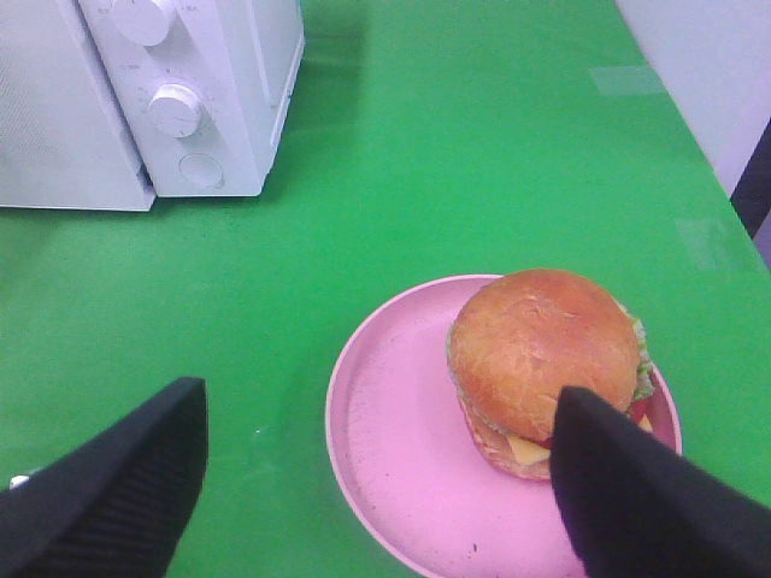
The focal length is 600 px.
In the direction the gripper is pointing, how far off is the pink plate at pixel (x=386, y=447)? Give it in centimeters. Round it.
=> 20
